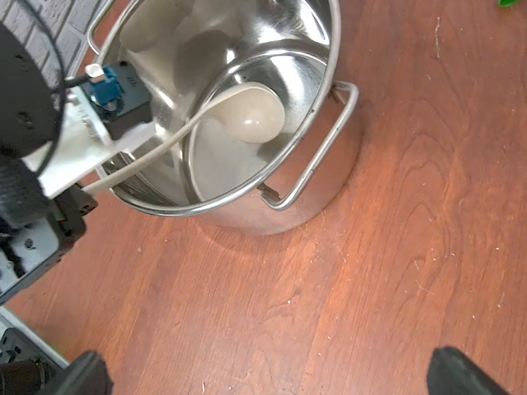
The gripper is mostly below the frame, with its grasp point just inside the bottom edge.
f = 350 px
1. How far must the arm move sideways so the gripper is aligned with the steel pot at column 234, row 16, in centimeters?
left: 5.3
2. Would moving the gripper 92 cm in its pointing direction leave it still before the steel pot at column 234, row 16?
No
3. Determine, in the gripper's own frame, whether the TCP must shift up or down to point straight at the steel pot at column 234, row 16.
up
